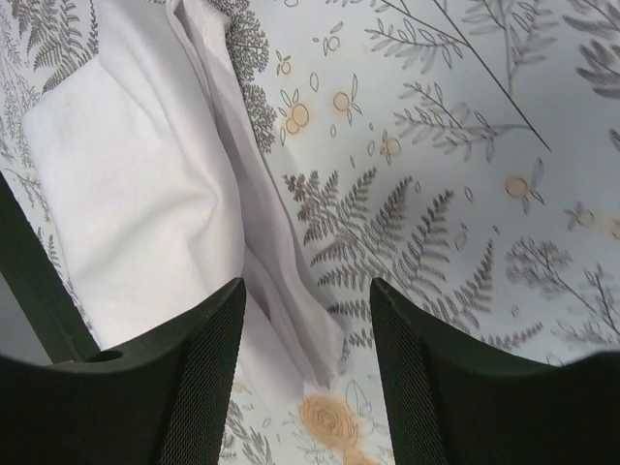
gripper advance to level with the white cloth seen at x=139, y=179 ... 3.9 in.
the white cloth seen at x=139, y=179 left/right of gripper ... Left.
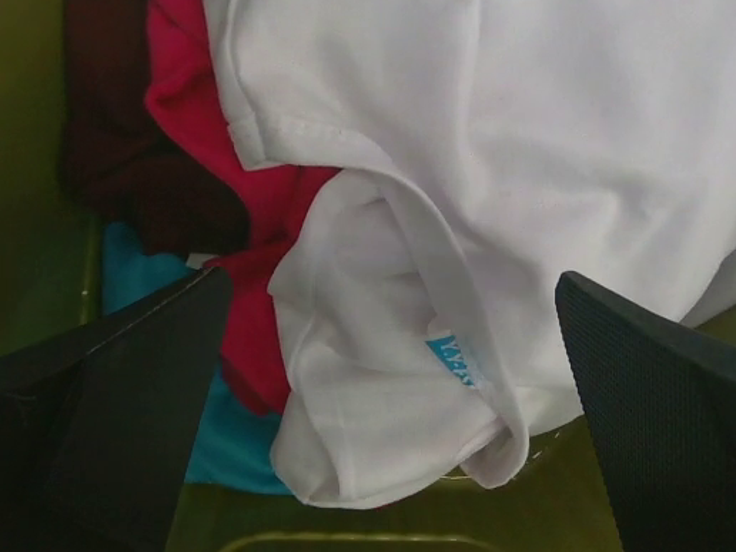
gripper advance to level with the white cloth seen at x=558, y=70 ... 2.0 in.
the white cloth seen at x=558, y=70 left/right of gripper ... Right.
